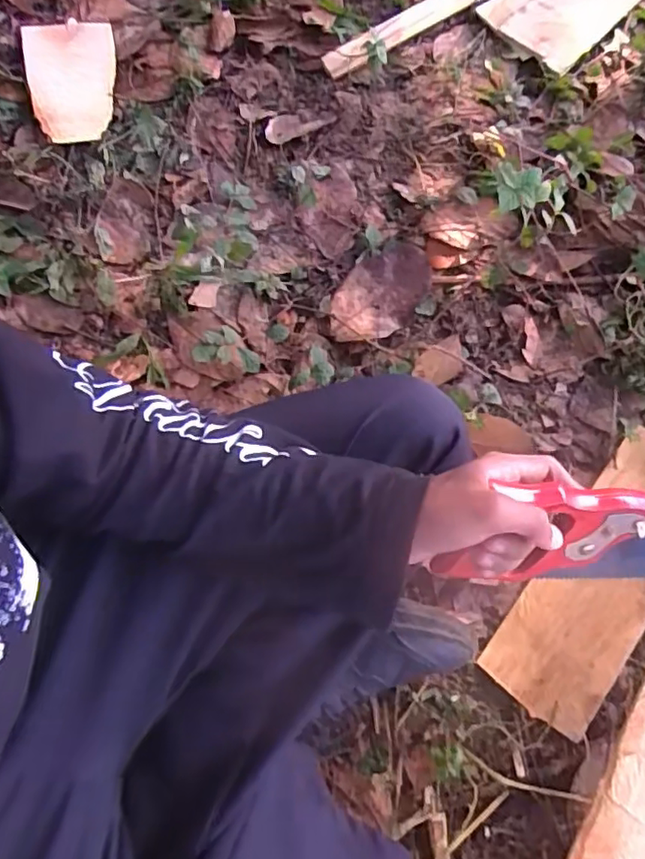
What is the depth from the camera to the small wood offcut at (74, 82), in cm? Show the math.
Edges: (70, 20), (69, 144)
Real span across the view ≈ 17.4 cm
Span in pixels = √((70 - 69)² + (144 - 20)²) = 124 px
Focal length ≈ 600 px
Depth = focal length · real span / span in pixels = 600 · 17.4 / 124 = 84.2 cm
